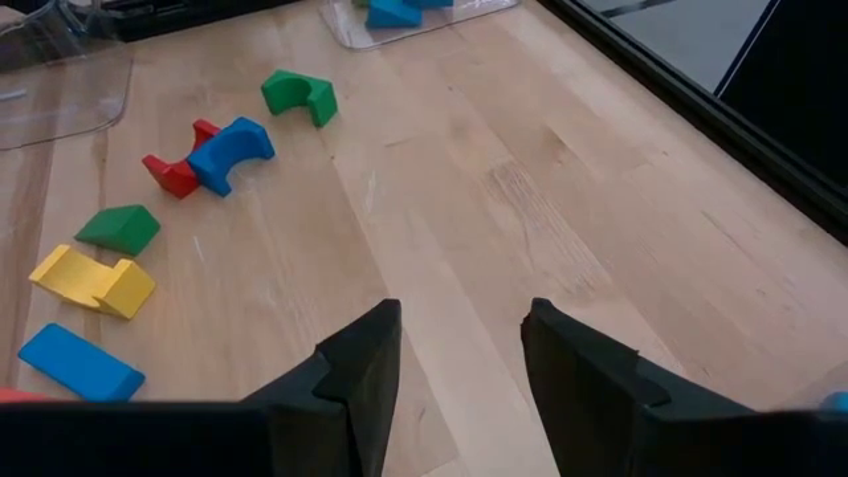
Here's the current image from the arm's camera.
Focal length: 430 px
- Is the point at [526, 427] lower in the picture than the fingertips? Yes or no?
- Yes.
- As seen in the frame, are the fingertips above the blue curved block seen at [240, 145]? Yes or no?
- No.
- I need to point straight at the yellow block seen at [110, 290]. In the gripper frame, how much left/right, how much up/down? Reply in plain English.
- Move 0.212m to the left and 0.069m down.
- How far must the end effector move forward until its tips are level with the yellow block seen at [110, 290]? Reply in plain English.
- Around 0.145m to go.
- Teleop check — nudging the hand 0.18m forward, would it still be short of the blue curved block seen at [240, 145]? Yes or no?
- Yes
